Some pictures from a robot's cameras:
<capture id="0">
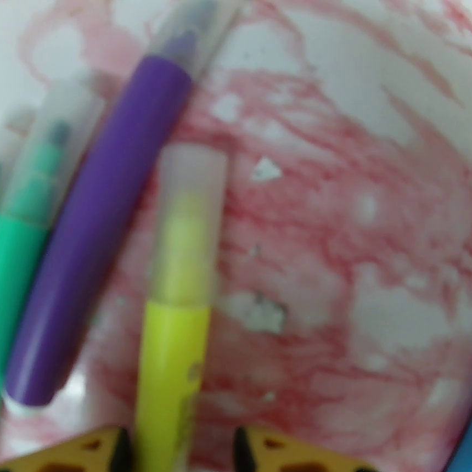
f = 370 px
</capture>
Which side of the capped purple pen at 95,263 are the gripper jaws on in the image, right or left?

Right

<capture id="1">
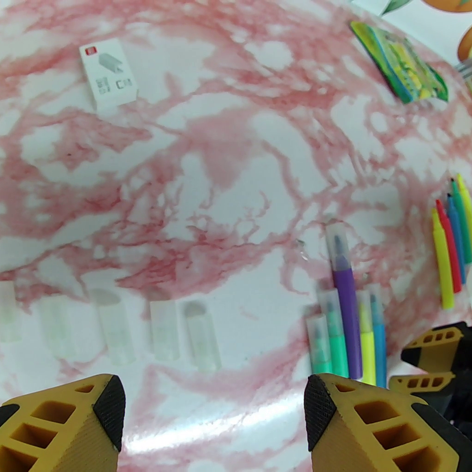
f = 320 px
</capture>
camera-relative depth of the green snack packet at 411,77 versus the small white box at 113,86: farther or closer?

Farther

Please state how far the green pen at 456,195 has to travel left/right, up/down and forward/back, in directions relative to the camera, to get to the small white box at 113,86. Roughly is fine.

Left: 39 cm, then up: 4 cm, then back: 13 cm

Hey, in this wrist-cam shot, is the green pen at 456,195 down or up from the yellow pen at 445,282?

Up

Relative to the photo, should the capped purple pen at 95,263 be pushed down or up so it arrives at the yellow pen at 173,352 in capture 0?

Down

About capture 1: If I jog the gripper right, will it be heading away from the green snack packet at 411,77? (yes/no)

No

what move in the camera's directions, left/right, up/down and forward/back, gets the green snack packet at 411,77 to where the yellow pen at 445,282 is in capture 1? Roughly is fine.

Right: 1 cm, then down: 25 cm, then back: 2 cm

